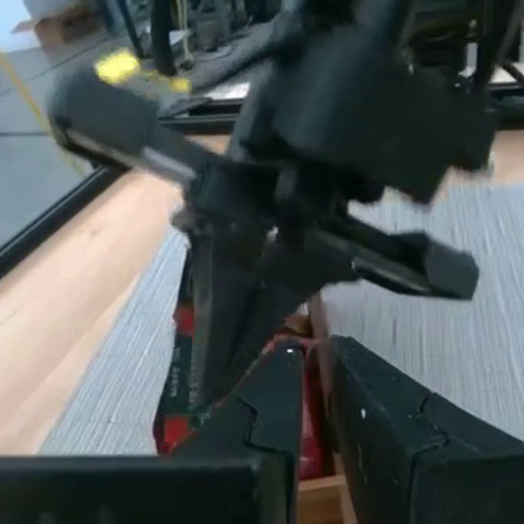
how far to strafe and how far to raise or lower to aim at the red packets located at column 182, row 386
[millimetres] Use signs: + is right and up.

(-47, -64)

